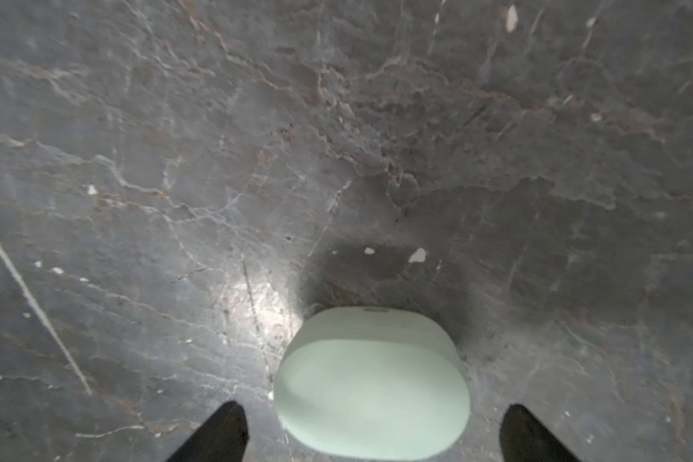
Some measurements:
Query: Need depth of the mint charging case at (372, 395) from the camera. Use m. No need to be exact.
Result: 0.10 m.
